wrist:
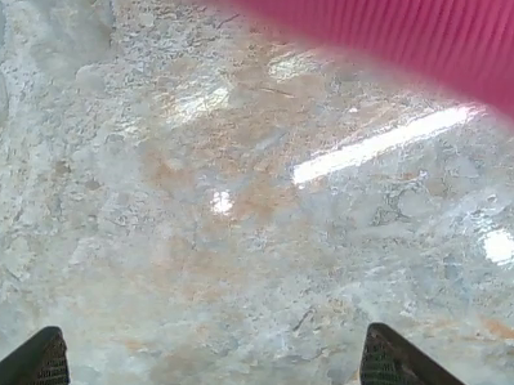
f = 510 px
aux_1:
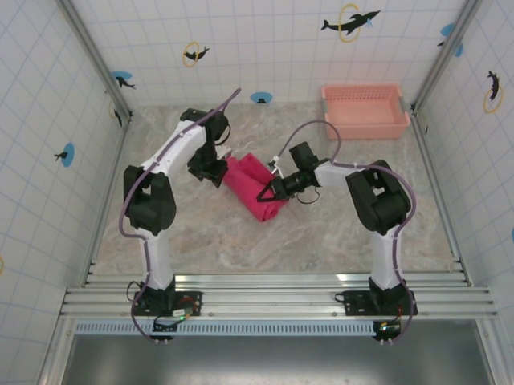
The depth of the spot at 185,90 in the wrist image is 7 in.
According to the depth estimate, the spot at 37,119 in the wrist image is 7 in from the camera.
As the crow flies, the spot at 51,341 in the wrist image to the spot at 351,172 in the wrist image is 5 in.
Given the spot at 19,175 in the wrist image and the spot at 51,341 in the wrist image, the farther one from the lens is the spot at 19,175 in the wrist image.
